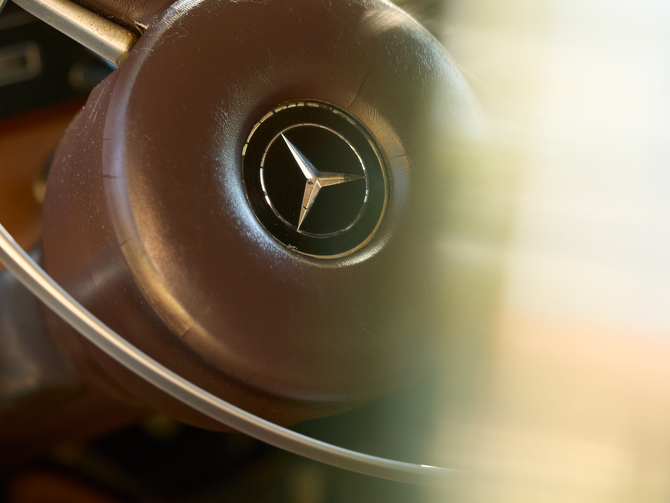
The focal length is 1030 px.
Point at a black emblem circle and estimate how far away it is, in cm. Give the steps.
Location: (315, 178)
Edge pixels: (272, 111), (359, 248)
Apparent size = sqrt((359 - 272)^2 + (248 - 111)^2) = 162 px
Actual size: about 5.6 cm
Distance = focal length * actual size / apparent size = 1030 * 5.6 / 162 = 35.6 cm
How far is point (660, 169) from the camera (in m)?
0.385
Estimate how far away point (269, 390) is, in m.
0.345
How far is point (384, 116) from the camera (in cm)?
36.5
